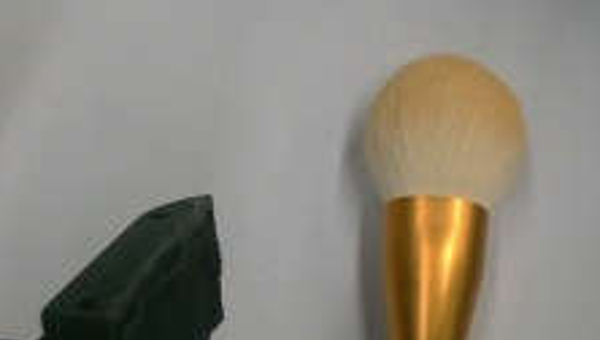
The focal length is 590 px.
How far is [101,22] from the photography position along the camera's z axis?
0.736ft

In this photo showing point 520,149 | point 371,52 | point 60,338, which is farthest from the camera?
point 371,52

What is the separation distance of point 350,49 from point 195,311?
0.143 metres

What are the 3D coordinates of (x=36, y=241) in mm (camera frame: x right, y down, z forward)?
(-77, 21, 183)

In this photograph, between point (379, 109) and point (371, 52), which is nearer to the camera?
point (379, 109)

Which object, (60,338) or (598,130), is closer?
(60,338)

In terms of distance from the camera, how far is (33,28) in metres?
0.224

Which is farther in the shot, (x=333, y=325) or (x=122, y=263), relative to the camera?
(x=333, y=325)

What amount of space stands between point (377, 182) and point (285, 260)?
3.6cm

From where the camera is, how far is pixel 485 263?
0.170m

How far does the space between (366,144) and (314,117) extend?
3.2 cm

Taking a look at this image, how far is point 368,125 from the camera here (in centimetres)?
17.5

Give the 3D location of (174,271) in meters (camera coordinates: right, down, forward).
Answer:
(-0.017, 0.014, 0.083)

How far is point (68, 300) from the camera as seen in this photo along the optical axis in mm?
71

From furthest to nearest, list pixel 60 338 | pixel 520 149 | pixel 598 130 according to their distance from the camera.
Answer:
1. pixel 598 130
2. pixel 520 149
3. pixel 60 338

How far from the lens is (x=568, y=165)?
18.5 cm

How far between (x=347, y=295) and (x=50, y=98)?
0.120 metres

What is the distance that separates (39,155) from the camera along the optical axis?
198mm

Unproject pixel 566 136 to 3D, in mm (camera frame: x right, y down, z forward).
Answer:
(91, -12, 191)

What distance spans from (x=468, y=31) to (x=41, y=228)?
0.520 ft

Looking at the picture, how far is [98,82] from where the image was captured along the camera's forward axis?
0.211 metres

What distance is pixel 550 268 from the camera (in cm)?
16.8

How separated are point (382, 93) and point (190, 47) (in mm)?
78
